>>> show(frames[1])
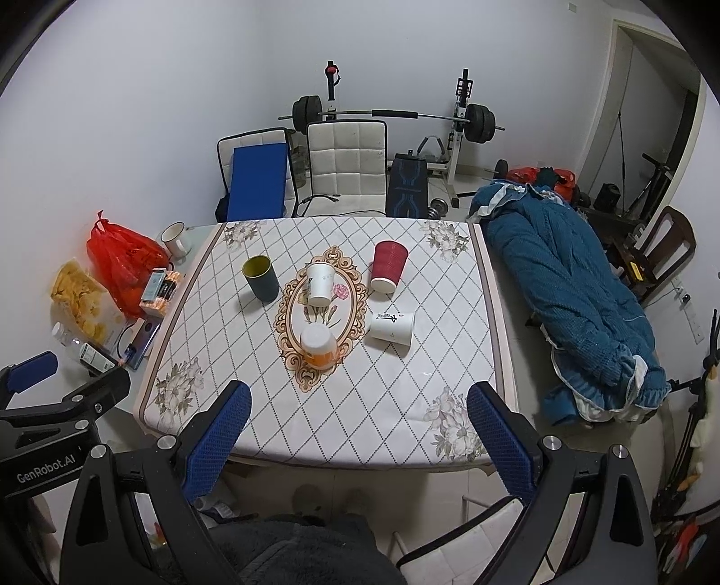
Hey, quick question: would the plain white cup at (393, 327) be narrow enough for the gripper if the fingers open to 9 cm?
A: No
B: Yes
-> B
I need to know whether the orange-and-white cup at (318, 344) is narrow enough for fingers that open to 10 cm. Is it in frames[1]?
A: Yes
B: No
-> A
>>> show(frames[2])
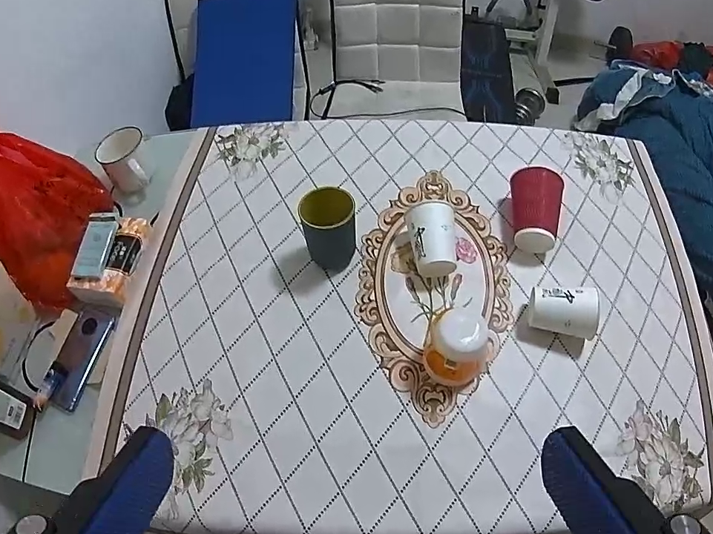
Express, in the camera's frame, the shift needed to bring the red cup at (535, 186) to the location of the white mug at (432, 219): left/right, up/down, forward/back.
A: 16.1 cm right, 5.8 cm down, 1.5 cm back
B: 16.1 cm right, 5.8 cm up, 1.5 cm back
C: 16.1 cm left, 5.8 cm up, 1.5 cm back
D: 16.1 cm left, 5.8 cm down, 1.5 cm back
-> D
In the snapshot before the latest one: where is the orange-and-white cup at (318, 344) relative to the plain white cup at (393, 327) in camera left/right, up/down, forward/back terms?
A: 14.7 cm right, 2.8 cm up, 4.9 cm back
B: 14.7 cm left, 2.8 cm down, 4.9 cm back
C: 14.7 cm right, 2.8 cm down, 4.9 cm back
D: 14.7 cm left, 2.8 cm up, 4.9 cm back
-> B
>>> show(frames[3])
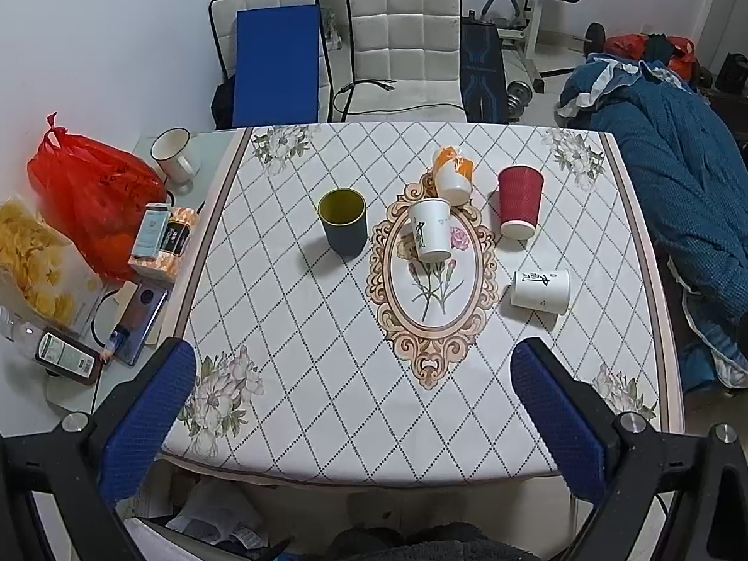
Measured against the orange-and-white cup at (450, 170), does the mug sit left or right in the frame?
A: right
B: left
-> B
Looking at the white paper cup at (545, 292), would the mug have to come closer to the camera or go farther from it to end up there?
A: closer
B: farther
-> A
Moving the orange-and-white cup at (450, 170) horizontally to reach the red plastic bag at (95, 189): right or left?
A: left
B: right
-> A
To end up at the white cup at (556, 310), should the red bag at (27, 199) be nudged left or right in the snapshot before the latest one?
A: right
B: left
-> A
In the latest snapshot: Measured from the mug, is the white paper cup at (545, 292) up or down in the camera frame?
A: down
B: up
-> A
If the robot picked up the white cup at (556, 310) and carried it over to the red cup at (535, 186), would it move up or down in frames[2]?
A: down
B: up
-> B
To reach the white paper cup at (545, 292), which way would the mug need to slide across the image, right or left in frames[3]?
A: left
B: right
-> B
